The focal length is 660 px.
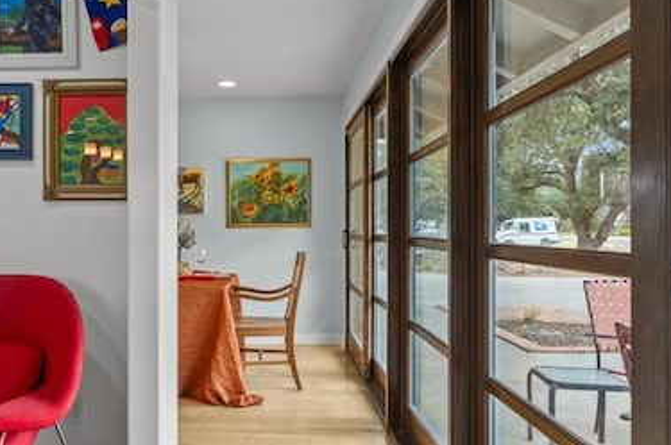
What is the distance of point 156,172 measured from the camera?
249 cm

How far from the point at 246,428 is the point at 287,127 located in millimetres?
3365

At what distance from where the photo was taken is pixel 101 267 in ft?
9.00

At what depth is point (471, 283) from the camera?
230cm

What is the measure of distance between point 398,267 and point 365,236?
105 cm

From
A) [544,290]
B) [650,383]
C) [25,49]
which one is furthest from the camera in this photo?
[25,49]

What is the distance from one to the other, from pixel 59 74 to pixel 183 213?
349 centimetres

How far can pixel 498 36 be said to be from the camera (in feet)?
7.11

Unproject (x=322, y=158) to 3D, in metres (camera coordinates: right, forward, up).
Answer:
(-0.13, 6.27, 0.61)

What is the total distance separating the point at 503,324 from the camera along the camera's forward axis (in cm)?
211

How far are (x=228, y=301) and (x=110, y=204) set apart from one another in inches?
59.4

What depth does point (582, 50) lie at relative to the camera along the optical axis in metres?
1.56

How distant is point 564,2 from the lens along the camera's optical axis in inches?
66.7

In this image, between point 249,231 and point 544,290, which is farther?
point 249,231

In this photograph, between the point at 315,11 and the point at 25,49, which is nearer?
the point at 25,49

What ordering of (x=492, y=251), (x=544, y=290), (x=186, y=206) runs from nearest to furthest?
(x=544, y=290), (x=492, y=251), (x=186, y=206)

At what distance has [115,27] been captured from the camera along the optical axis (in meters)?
2.75

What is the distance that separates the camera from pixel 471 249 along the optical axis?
2297 millimetres

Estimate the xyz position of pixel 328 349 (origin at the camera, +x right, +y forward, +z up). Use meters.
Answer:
(-0.07, 5.96, -1.15)

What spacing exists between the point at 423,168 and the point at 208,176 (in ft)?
11.0

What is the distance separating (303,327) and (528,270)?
4525mm

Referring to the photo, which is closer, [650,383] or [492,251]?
[650,383]

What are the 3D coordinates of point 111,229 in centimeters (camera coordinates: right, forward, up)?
(-96, 275, -3)
